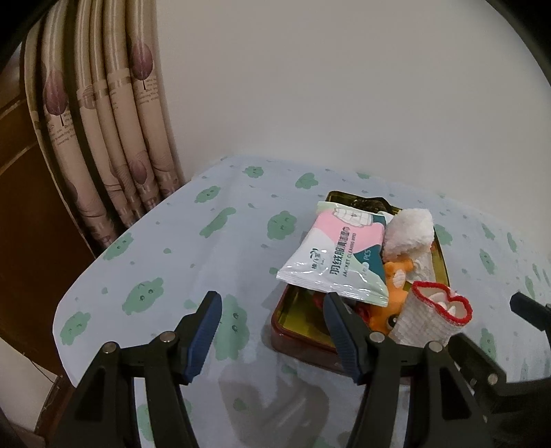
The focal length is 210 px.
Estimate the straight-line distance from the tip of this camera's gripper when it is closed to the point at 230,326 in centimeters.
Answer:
8.1

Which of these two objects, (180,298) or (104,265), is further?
(104,265)

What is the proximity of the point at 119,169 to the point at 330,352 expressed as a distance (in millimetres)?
694

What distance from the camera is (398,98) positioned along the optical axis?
1.007ft

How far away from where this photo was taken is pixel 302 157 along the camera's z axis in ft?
1.632

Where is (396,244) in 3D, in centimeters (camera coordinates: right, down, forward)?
(11.6, 0.6, 17.3)

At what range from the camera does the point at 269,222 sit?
0.332 meters

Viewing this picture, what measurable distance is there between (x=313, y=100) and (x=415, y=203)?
0.313 m

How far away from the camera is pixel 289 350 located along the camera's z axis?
16.5 centimetres

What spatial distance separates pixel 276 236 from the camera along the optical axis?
30.8 cm

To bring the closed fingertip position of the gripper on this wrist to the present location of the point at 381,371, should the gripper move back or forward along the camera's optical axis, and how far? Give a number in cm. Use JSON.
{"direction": "back", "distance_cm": 7.8}

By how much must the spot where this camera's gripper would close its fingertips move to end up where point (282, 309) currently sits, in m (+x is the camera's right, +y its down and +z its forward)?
(0.009, 0.027, 0.046)

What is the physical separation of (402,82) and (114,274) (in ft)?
2.003

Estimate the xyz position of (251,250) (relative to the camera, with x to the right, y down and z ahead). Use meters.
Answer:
(-0.027, 0.017, 0.285)

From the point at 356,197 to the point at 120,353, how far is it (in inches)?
12.68

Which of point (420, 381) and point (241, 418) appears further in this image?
point (241, 418)

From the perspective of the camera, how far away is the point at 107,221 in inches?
19.90

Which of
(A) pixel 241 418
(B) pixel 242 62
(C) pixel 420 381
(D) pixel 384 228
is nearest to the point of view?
(C) pixel 420 381

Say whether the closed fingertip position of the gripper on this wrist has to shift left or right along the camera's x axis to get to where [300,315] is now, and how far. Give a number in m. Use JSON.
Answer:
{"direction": "right", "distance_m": 0.029}

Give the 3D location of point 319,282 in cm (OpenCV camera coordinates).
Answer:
(3.9, 3.6, 16.7)

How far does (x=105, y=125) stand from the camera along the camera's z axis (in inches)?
15.91

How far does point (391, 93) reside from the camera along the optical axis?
0.307m

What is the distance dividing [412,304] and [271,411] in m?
0.143

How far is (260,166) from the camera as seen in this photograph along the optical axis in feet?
1.608

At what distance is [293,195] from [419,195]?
298 millimetres

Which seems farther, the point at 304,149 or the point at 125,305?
the point at 304,149

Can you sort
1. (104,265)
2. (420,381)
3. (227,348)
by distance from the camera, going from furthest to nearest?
(104,265) → (227,348) → (420,381)
